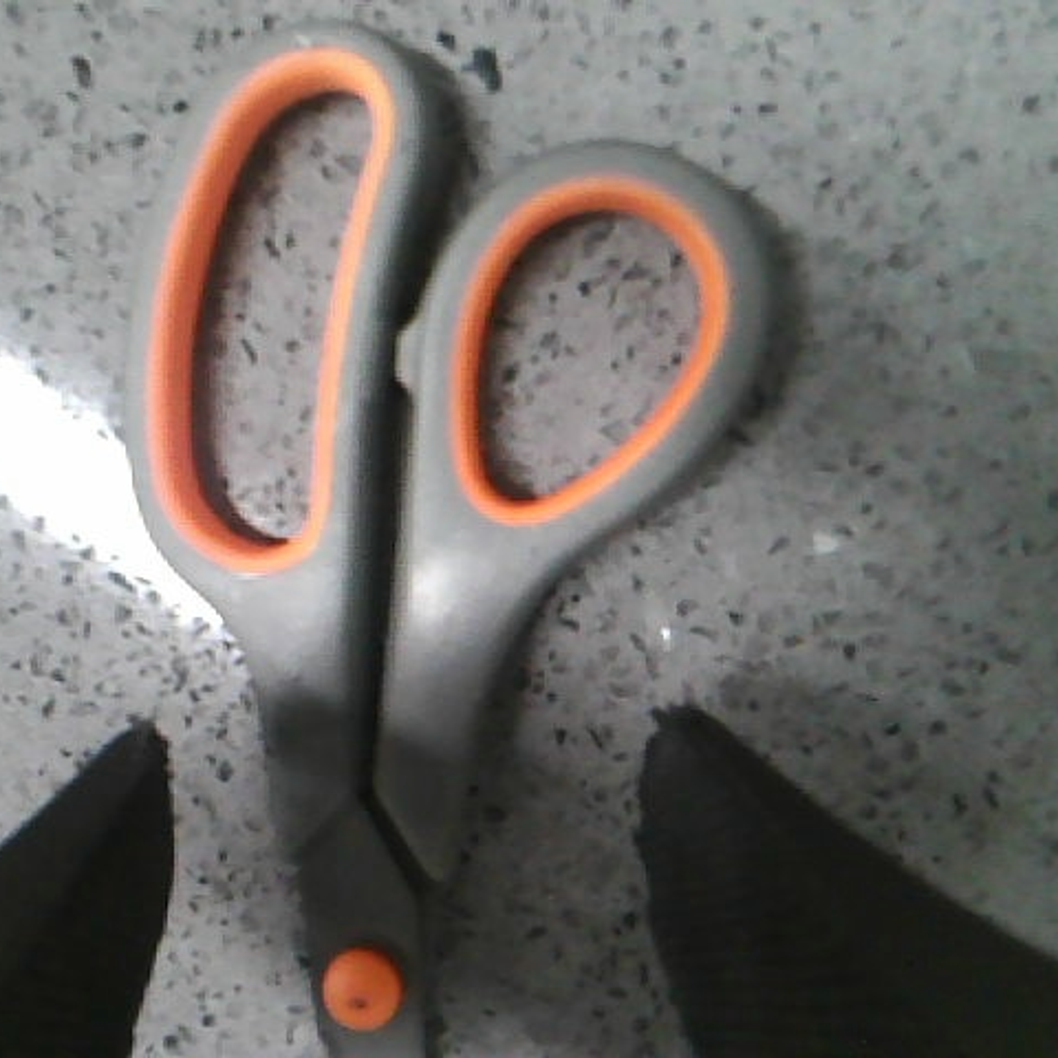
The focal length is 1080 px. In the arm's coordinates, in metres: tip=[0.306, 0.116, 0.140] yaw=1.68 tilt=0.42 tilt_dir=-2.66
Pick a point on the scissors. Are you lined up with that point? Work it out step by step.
Scissors: pixel (375, 618)
Where the gripper would land: (444, 763)
Gap right in the picture ≈ -0.008 m
Gap up in the picture ≈ 0.018 m
Picture right, in the arm's axes = (cos(yaw), sin(yaw)) = (cos(1.68), sin(1.68)) = (-0.109, 0.994)
Picture up, in the arm's axes = (-sin(yaw), cos(yaw)) = (-0.994, -0.109)
Move = gap right · picture right + gap up · picture up = -0.008 · (-0.109, 0.994) + 0.018 · (-0.994, -0.109) = (-0.017, -0.010) m
Goal = tip + move = (0.306, 0.116) + (-0.017, -0.010) = (0.289, 0.106) m
Distance to move = √((-0.017)² + (-0.010)²) = 0.01972 m
Lined up (within 0.02 m)? 0.01972 < 0.02, so yes
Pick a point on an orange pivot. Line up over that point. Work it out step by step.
Orange pivot: pixel (360, 986)
Where the gripper would land: (444, 763)
Gap right in the picture ≈ -0.012 m
Gap up in the picture ≈ -0.029 m
Picture right, in the arm's axes = (cos(yaw), sin(yaw)) = (cos(1.68), sin(1.68)) = (-0.109, 0.994)
Picture up, in the arm's axes = (-sin(yaw), cos(yaw)) = (-0.994, -0.109)
Move = gap right · picture right + gap up · picture up = -0.012 · (-0.109, 0.994) + (-0.029) · (-0.994, -0.109) = (0.030, -0.009) m
Goal = tip + move = (0.306, 0.116) + (0.030, -0.009) = (0.336, 0.107) m
Distance to move = √(0.030² + (-0.009)²) = 0.031 m
Lined up to begin with (within 0.02 m)? 0.031 ≥ 0.02, so no
